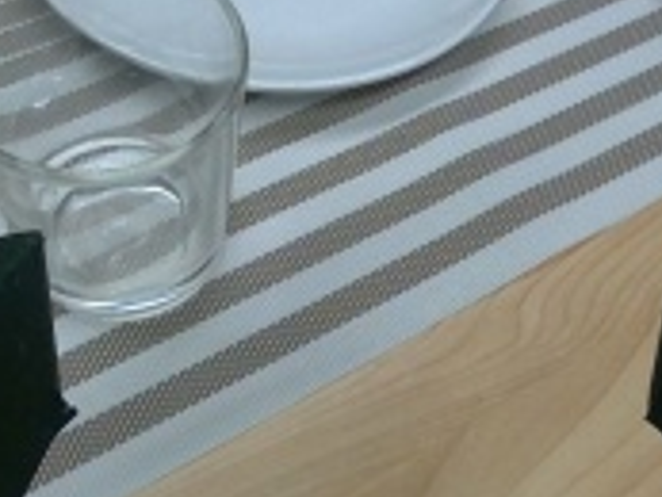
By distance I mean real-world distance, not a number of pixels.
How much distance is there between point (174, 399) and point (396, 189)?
107 mm

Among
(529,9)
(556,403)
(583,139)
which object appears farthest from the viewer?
(529,9)

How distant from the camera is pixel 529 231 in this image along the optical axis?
28.9 centimetres

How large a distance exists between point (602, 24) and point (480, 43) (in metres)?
0.055

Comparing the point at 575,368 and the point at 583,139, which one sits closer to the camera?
the point at 575,368

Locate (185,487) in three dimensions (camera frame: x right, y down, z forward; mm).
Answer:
(-41, 68, 231)

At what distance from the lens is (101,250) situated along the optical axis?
21.7 centimetres

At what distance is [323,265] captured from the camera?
0.273m

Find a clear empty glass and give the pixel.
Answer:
(93, 120)

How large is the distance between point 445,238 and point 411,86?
66mm

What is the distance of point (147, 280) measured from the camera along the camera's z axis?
23.9 centimetres

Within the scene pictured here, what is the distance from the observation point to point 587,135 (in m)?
0.316

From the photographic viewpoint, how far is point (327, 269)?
0.273 m

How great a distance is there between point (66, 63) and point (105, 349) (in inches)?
3.34

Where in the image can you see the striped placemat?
(572, 143)

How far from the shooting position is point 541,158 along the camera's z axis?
0.307 metres

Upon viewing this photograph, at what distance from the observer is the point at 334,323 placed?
0.865ft

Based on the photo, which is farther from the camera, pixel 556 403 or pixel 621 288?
pixel 621 288

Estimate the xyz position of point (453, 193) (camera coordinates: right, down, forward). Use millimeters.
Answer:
(43, -19, 294)
